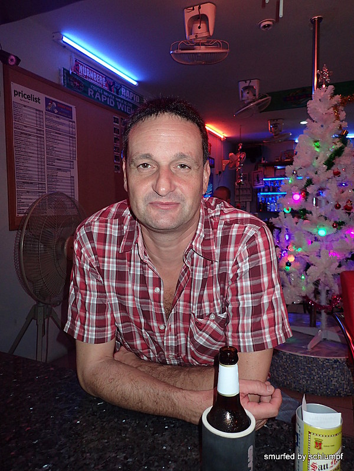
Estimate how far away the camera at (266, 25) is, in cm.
267.2
